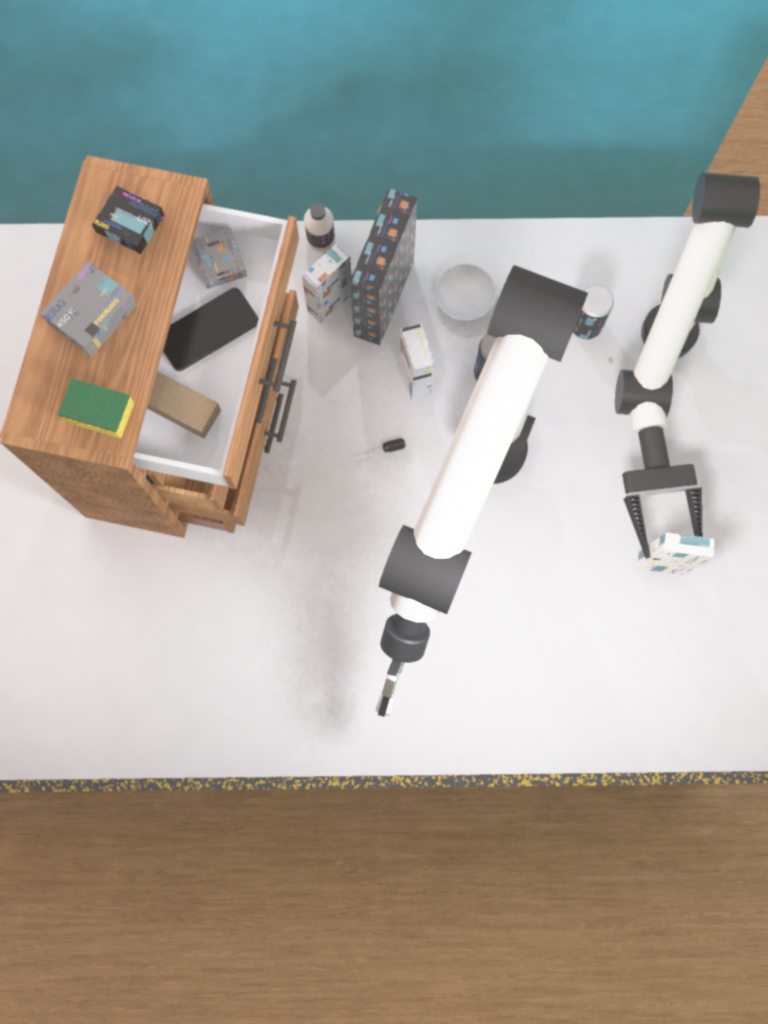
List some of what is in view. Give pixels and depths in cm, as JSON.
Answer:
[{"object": "can", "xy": [594, 312], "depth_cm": 214.6}, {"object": "screwdriver", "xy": [389, 446], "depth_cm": 219.1}]

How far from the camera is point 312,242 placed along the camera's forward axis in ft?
7.47

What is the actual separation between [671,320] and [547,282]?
0.53m

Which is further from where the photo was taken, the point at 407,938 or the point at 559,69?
the point at 407,938

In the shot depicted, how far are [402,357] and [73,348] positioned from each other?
0.68 meters

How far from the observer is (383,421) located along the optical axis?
2.22m

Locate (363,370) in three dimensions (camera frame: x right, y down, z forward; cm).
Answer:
(-4.1, -28.0, 224.9)

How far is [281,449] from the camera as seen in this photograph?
7.255 ft

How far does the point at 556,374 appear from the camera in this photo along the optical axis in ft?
7.37

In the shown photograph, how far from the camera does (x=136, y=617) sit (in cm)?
213.6

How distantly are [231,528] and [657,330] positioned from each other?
2.808ft

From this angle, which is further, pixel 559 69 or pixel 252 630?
pixel 559 69

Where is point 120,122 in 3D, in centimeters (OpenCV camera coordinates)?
(-59.6, -88.2, 256.9)

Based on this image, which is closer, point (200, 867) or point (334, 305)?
point (334, 305)

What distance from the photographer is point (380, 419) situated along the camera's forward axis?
222.5 centimetres

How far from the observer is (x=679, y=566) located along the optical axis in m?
2.07

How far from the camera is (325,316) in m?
2.26

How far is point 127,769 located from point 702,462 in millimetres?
1233
